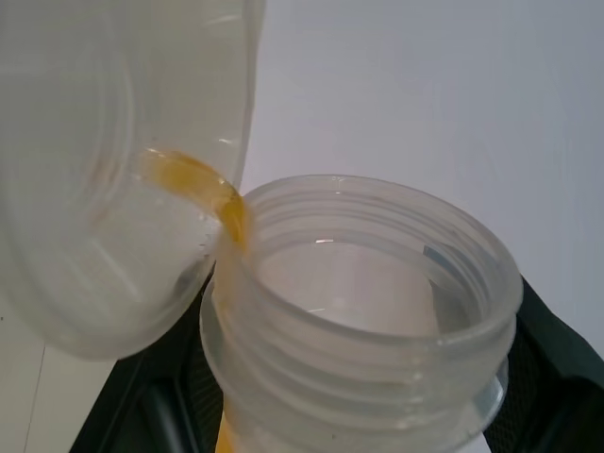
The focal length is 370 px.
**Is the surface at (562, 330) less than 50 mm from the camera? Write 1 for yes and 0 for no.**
0

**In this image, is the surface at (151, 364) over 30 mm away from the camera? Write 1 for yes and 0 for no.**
1

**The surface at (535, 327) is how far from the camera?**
69 mm

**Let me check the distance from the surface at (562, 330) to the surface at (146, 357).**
77 mm

